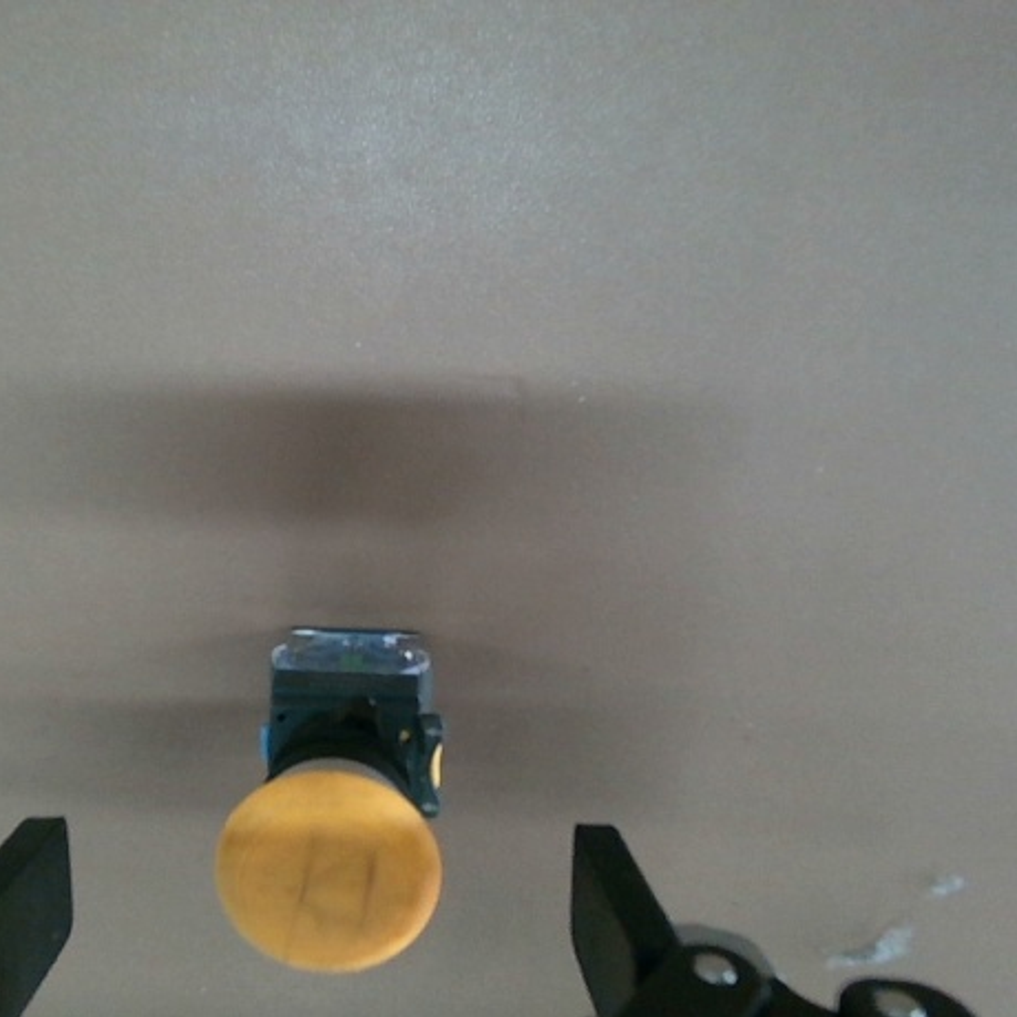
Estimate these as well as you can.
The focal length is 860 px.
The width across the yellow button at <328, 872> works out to 1.5 in.
